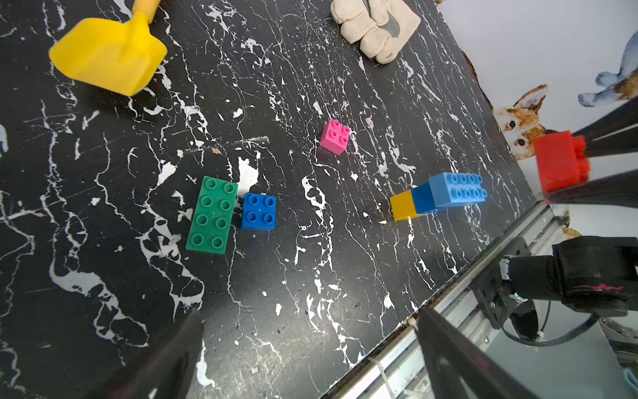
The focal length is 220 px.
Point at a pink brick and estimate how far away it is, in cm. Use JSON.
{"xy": [335, 136], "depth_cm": 28.3}
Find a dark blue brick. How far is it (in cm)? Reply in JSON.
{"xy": [258, 210], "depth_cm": 21.8}
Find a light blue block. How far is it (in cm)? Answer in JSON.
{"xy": [437, 195], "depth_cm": 24.2}
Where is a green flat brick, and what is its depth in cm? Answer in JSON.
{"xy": [212, 214], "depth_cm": 20.0}
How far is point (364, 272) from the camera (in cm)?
27.3
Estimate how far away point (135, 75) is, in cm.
20.6
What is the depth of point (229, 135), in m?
0.247
